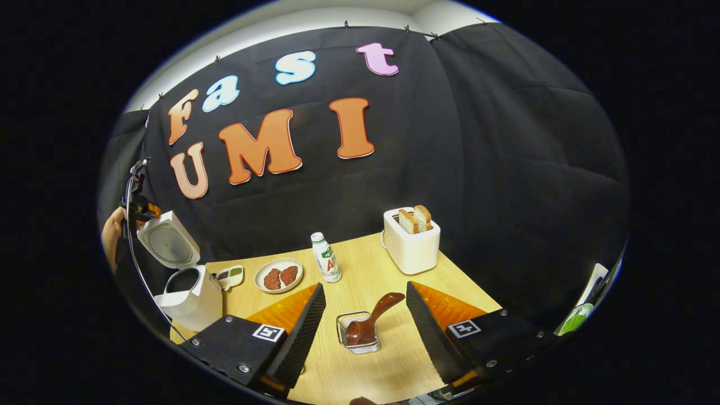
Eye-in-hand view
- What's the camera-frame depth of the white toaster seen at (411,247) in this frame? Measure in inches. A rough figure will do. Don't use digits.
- Seventeen inches
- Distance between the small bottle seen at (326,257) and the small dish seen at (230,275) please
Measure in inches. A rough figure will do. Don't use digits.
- Twenty inches
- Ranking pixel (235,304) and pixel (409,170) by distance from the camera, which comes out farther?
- Pixel (409,170)
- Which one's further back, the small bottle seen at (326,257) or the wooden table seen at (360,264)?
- The wooden table
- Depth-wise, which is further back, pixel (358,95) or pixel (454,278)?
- Pixel (358,95)
